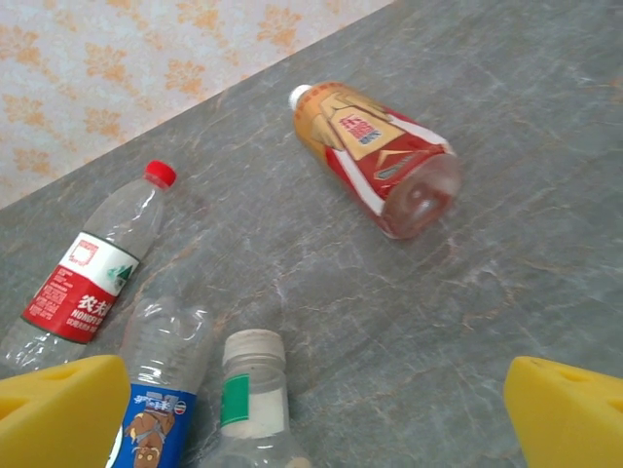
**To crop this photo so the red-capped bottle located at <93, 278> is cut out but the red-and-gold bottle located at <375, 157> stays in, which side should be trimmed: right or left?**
left

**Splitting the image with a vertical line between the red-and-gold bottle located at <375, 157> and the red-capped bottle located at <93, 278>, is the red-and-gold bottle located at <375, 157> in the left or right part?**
right

